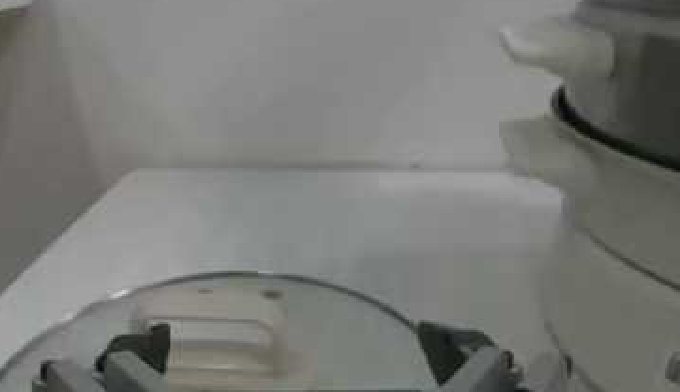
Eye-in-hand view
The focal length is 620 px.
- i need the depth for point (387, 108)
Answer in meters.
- It's about 0.684 meters away.
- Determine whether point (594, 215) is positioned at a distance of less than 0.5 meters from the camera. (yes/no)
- Yes.
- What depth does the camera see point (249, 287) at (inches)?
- About 18.1 inches from the camera.
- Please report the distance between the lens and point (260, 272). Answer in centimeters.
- Around 49.5 centimeters.
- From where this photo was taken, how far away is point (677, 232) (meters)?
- It's roughly 0.298 meters from the lens.
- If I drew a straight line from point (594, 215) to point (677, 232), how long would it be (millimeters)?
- Close to 50 millimeters.
